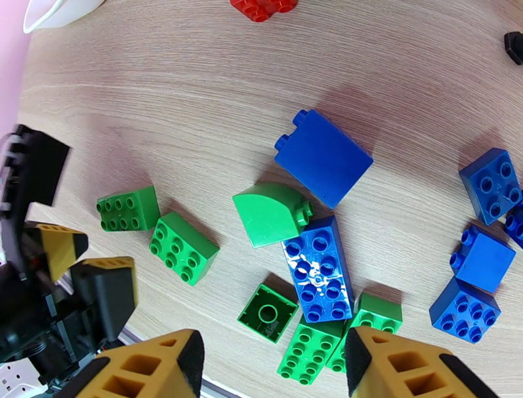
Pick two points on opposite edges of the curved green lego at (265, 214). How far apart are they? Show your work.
Physical size ≈ 4.1 cm
Endpoints: (242, 224), (305, 198)
Size in the image = sqrt((305 - 242)^2 + (224 - 198)^2) = 68 px
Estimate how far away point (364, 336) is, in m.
0.078
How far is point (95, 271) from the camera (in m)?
0.145
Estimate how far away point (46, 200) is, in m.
0.124
